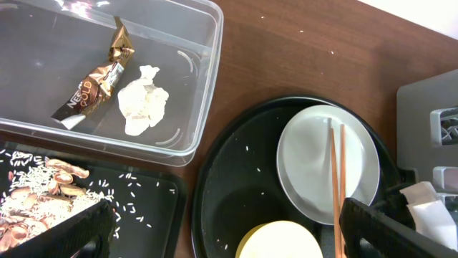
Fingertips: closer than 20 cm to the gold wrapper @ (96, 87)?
no
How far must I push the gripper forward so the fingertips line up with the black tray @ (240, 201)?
About 19 cm along the axis.
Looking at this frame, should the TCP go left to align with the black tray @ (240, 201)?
no
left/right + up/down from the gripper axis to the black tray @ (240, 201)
You'd move 2 cm right and 17 cm down.
